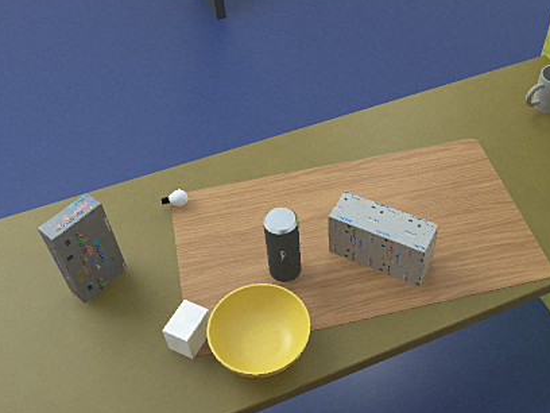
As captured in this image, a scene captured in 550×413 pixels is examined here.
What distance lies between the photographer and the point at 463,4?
8.950 feet

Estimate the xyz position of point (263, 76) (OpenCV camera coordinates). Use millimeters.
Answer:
(-42, -492, 2490)

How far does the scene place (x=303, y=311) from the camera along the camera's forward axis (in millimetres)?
987

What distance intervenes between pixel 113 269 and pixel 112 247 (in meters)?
0.047

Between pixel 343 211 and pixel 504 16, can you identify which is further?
pixel 504 16

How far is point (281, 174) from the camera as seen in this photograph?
1.241 metres

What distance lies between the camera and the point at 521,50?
250.0cm

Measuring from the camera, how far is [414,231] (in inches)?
39.82

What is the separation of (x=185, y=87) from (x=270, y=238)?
1.592m

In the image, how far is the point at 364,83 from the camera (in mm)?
2428

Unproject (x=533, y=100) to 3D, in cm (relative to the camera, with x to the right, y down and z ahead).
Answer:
(53.3, -21.9, 132.7)

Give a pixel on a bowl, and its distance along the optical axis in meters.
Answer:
(259,329), 1.021 meters

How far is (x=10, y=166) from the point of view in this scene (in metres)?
2.254

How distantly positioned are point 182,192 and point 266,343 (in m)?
0.335

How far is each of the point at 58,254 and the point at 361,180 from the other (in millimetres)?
544

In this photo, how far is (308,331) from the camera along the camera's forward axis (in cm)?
95.8

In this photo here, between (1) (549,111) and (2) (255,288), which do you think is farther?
(1) (549,111)

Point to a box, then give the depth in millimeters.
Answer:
(382, 238), 1013 millimeters
